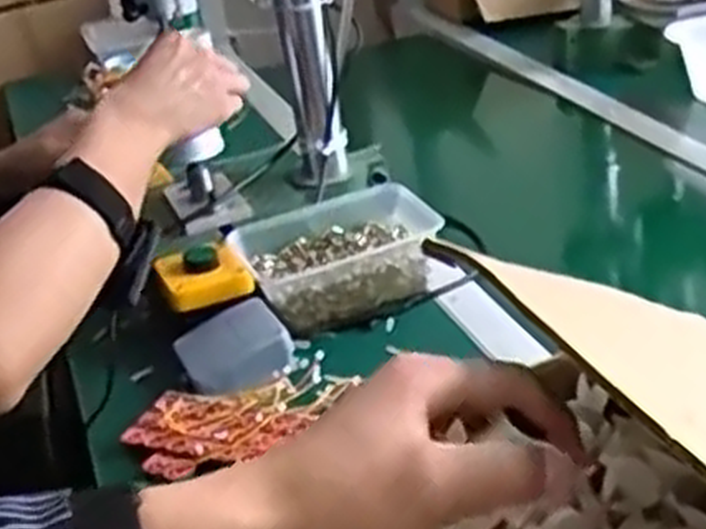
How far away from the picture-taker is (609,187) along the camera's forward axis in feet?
5.078

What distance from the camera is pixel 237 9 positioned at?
1.745m

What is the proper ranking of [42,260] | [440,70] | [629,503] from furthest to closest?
[440,70], [42,260], [629,503]

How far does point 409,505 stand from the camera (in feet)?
1.260

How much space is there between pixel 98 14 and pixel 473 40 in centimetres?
67.6

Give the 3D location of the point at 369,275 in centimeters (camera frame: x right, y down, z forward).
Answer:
(1.4, 0.9, 89.8)

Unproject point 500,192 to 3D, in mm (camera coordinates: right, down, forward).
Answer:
(288, -141, 2031)

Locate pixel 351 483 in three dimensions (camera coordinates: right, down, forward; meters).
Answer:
(0.000, 0.079, 0.381)

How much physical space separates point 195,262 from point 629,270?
84.0 centimetres

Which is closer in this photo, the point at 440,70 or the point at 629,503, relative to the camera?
the point at 629,503

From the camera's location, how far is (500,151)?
6.286 ft

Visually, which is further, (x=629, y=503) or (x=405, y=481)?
(x=629, y=503)

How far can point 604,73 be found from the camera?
1455mm

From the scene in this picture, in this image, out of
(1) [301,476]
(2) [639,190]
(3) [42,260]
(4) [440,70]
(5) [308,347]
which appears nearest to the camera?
(1) [301,476]

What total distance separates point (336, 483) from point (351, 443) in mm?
19

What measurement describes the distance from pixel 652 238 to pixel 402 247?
2.801 feet

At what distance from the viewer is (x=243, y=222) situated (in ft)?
3.194

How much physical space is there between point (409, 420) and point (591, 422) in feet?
0.637

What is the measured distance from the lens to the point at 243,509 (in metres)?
0.384

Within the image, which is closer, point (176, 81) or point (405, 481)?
point (405, 481)

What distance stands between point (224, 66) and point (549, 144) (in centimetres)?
104.4

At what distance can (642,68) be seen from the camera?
1.426 m

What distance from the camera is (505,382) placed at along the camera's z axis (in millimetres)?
426
